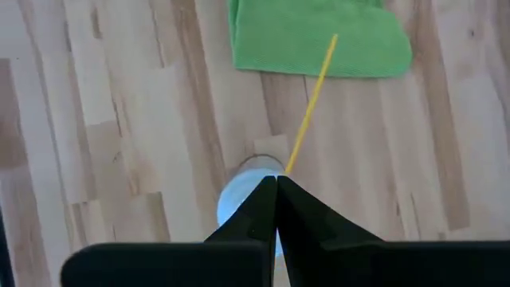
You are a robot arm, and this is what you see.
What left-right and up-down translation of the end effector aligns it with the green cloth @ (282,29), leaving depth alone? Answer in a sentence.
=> Lining the jaws up with the green cloth @ (282,29) requires a translation of 2.5cm right and 7.7cm up.
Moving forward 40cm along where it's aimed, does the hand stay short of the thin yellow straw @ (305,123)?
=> No
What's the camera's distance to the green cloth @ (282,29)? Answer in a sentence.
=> Looking through the camera, the green cloth @ (282,29) is about 32.6cm away.
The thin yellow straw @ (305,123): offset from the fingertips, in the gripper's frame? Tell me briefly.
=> Go 5.7cm right, 3.9cm down and 23.6cm forward.
